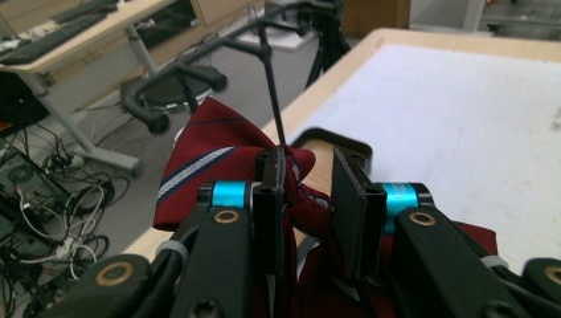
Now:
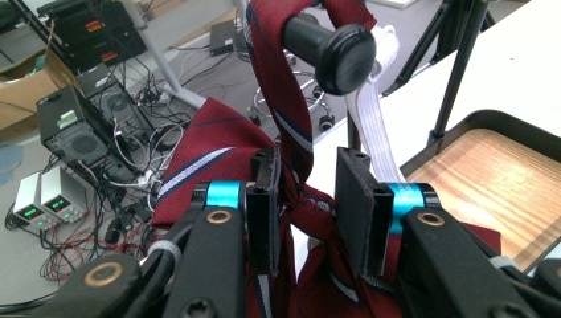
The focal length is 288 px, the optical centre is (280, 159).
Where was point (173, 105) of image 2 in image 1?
[89, 166]
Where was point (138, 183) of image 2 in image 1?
[57, 255]
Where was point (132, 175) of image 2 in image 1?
[48, 248]
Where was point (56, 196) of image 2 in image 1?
out of view
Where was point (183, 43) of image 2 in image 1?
[91, 103]
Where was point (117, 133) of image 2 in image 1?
[24, 206]
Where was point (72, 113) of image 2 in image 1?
out of view
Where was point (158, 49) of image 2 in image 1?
[63, 113]
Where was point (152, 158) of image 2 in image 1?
[71, 225]
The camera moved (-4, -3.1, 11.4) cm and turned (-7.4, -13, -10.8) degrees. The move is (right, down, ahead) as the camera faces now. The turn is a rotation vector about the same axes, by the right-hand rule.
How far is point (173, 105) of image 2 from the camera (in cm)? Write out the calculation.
In image 1: (89, 166)
Lens distortion: small
Without the rotation = (89, 166) rotated by (7.4, 13, 10.8) degrees = (175, 103)
Shift in x = 175 - 173 = 2 px, too small to triangulate
Depth: about 165.0 cm
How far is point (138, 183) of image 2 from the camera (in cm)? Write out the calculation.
In image 1: (57, 255)
Lens distortion: small
Without the rotation = (57, 255) rotated by (7.4, 13, 10.8) degrees = (143, 175)
Shift in y = 175 - 183 = -8 px, too small to triangulate
Depth: about 127.7 cm
